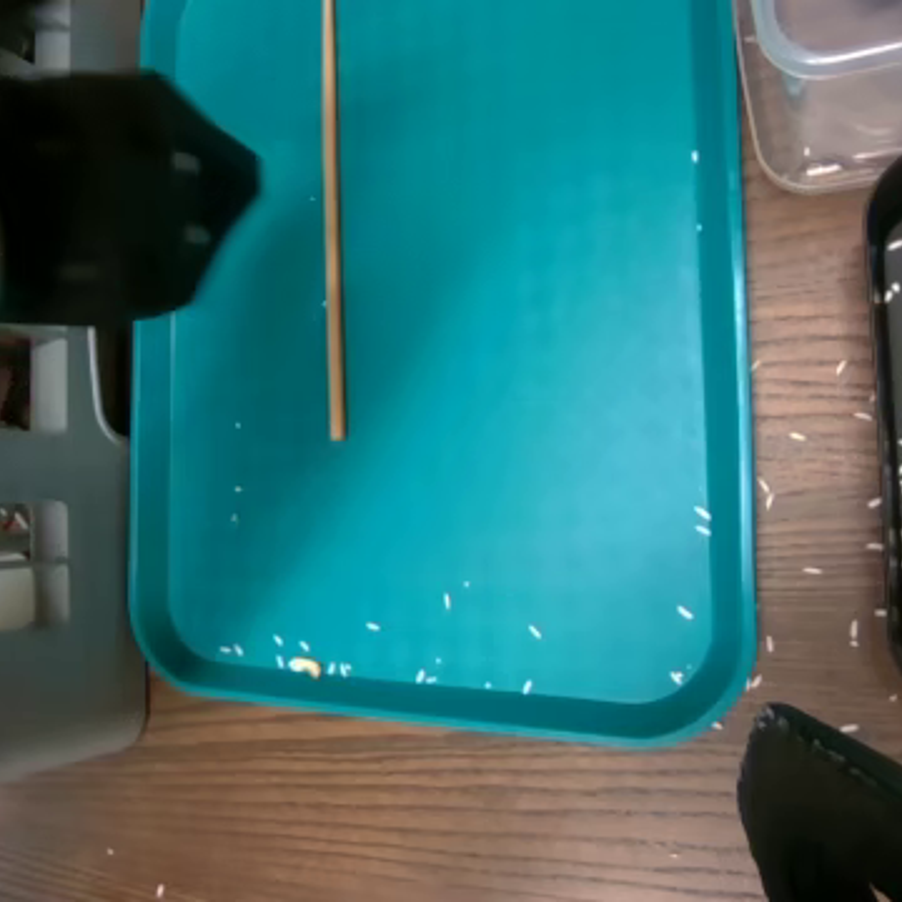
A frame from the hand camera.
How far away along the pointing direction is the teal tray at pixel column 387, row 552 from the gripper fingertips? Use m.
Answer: 0.258 m
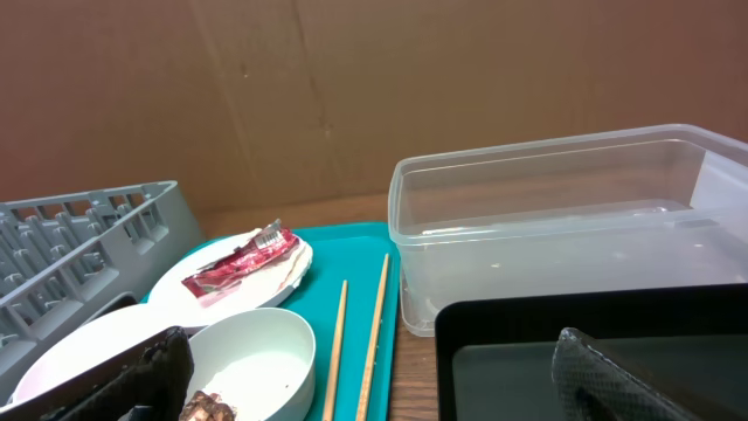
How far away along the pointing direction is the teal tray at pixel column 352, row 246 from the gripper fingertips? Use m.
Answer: 0.359 m
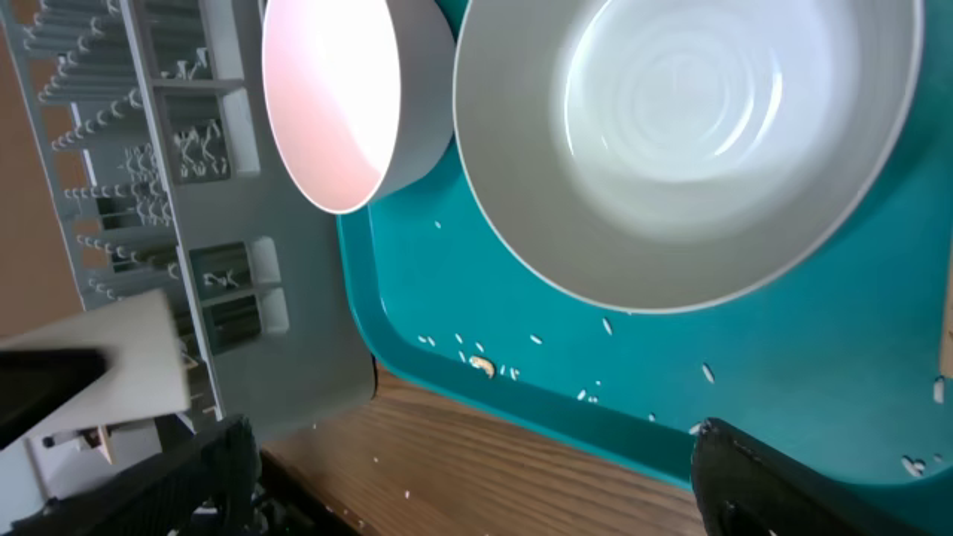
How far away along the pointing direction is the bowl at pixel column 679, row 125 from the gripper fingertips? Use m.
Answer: 0.095 m
